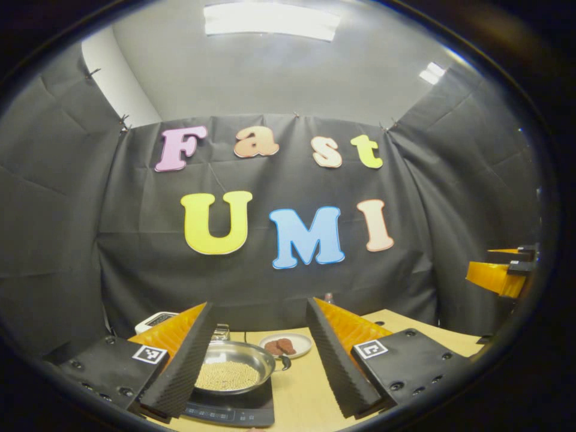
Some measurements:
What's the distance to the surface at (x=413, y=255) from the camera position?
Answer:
922 mm
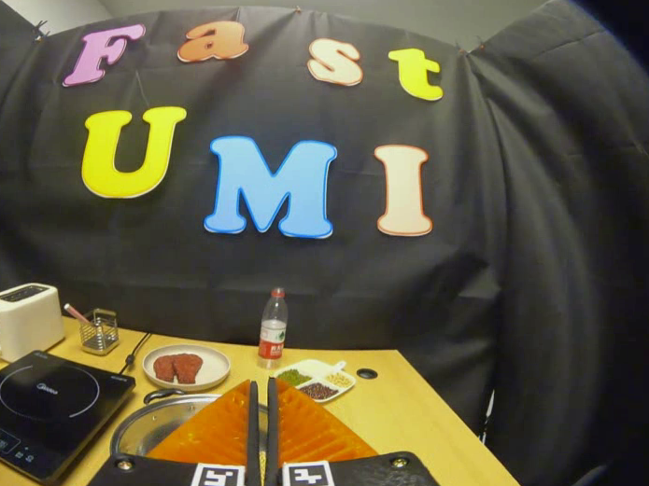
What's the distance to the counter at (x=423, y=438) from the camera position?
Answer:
419 mm
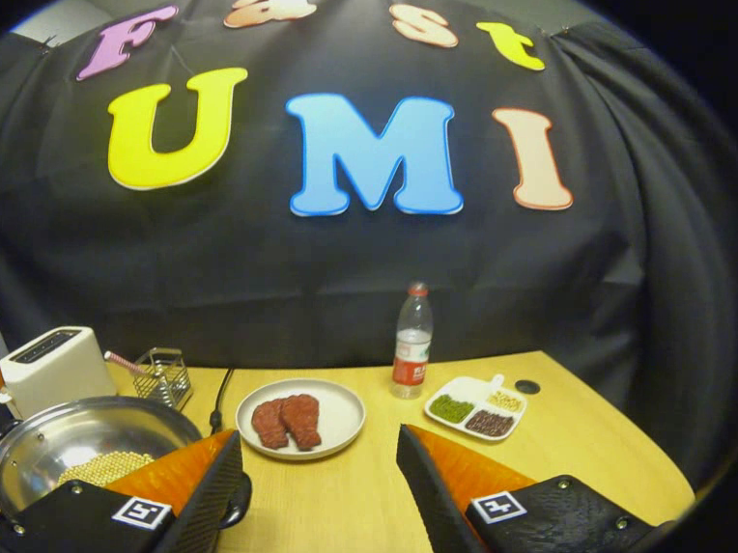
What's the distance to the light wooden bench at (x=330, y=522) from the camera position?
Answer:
240 mm
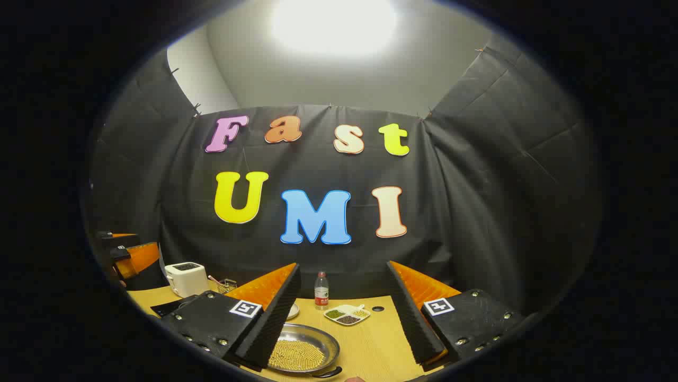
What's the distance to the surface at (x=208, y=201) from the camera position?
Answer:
753 mm
